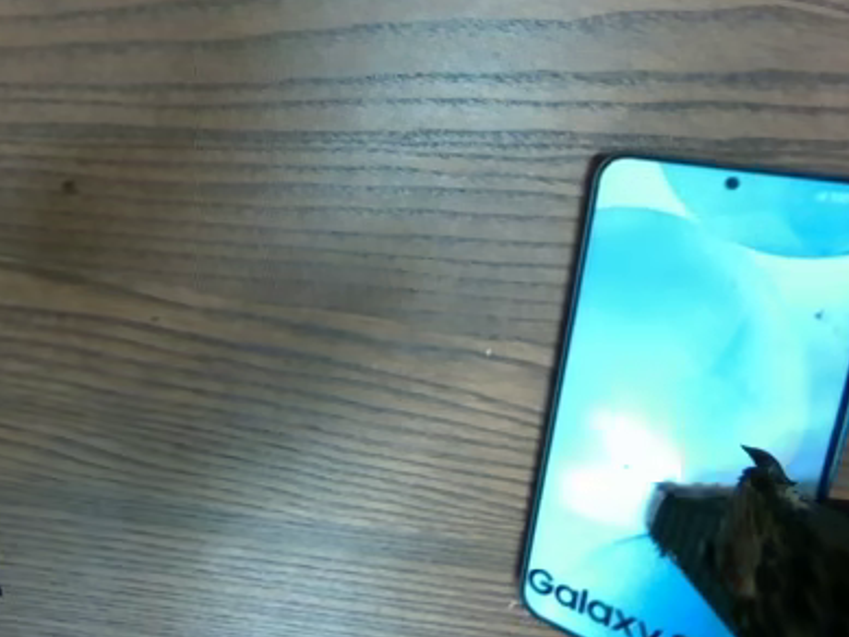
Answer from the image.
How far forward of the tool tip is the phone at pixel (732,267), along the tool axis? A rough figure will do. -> 13 centimeters
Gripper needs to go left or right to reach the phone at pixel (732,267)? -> right
